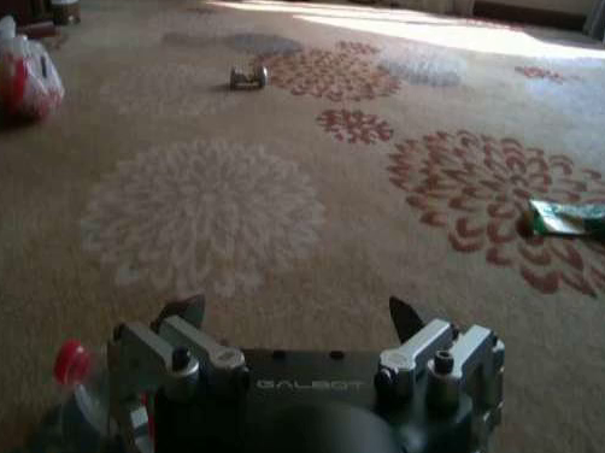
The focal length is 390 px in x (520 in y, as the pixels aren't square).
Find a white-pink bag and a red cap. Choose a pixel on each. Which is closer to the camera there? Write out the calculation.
White-pink bag: at (23, 77), depth: about 86.2 cm
Red cap: at (71, 362), depth: about 38.5 cm
Compare the depths: 38.5 < 86.2
Answer: red cap
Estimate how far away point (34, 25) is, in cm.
153.5
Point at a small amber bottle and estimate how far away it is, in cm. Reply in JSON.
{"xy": [247, 77], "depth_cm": 123.4}
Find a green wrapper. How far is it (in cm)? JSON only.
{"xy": [594, 218], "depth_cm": 71.1}
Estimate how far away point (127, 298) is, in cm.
51.5
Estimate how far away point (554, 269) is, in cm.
62.8
